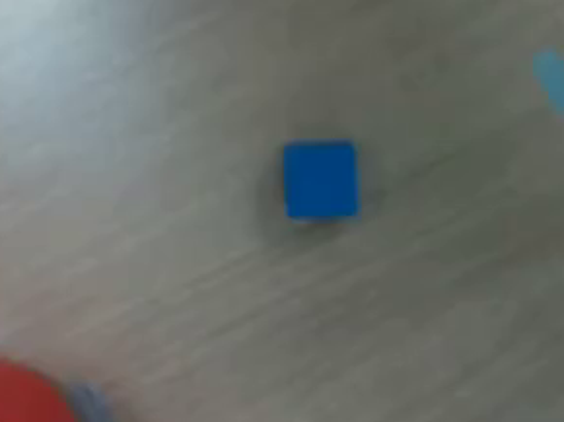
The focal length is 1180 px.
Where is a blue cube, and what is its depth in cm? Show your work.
Position in the image: (321, 170)
Opposite edges: (321, 140), (321, 218)
Size in the image = 218 - 140 = 78 px
Actual size ≈ 2.8 cm
Depth = focal length × actual size / size in the image = 1180 × 2.8 / 78 = 42.4 cm
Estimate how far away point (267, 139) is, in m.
0.443
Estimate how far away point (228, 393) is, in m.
0.457
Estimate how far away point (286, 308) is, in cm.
45.4
